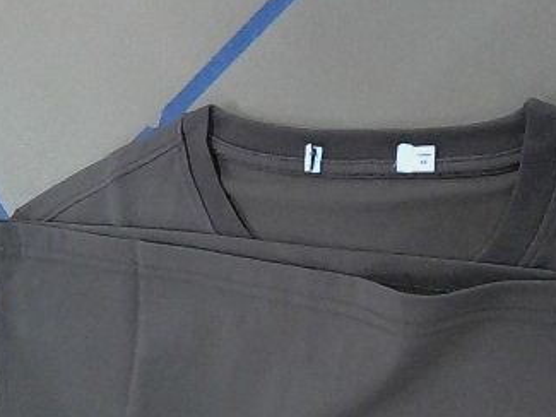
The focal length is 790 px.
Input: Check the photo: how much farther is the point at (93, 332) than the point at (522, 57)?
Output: 5.2 inches
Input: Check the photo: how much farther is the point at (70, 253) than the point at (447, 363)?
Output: 4.3 inches
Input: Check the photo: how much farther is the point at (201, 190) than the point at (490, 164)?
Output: 3.1 inches
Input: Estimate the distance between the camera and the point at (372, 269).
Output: 15.0 inches
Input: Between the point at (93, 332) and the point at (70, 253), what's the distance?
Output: 1.9 inches
